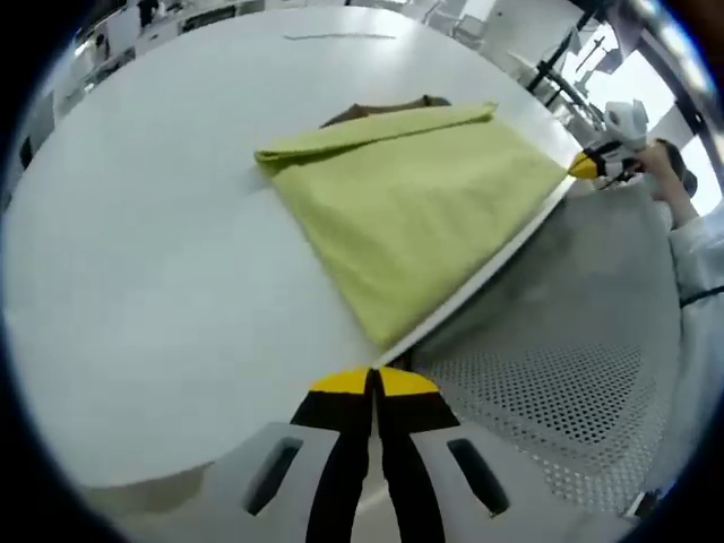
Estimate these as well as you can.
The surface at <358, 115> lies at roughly 22.6 cm from the camera.
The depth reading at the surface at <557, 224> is 26.0 cm.
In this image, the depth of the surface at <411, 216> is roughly 17.7 cm.
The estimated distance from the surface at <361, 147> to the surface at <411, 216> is 8.7 cm.
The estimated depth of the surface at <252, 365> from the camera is 12.8 cm.
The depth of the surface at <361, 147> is 20.4 cm.
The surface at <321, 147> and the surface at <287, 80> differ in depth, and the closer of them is the surface at <321, 147>.
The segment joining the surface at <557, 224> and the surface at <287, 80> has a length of 42.1 cm.
